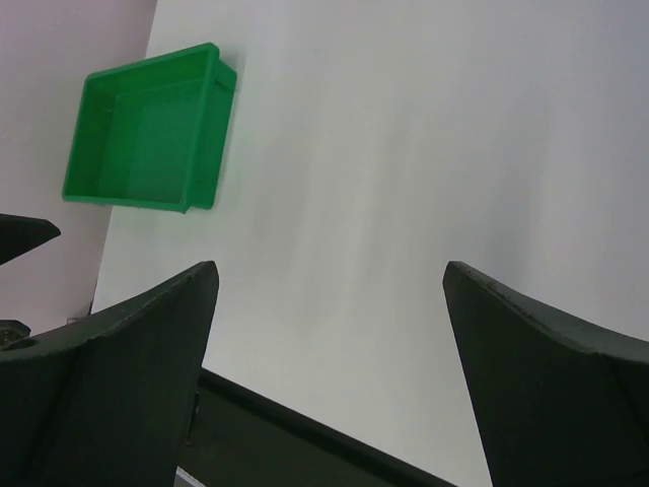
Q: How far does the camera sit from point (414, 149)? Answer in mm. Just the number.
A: 441
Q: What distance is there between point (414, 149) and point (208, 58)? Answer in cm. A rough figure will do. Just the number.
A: 35
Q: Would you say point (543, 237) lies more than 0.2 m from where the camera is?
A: Yes.
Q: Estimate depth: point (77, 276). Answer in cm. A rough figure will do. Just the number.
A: 80
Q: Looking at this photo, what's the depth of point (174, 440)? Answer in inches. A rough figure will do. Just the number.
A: 5
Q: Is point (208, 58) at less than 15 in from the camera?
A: No.
